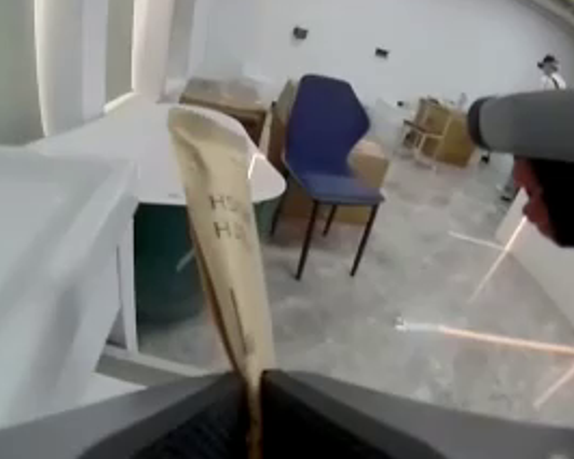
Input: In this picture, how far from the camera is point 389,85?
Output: ~13.2 ft
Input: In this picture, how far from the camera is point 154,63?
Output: ~5.8 ft
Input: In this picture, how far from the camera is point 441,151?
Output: ~12.6 ft
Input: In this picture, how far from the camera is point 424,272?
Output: ~6.0 ft
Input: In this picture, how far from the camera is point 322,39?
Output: ~12.0 ft
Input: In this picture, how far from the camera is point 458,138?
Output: ~12.5 ft
